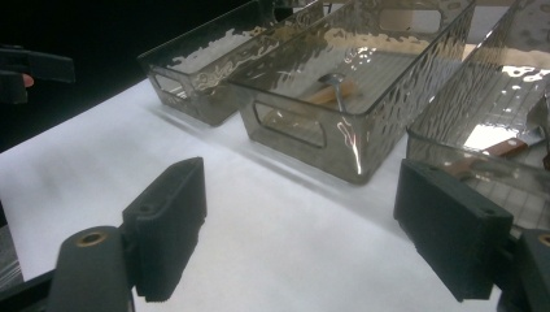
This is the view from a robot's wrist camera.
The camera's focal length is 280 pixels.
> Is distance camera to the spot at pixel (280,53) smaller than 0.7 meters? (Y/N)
Y
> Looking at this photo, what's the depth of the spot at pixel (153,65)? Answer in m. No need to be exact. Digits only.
0.37
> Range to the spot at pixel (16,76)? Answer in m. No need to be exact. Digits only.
0.22
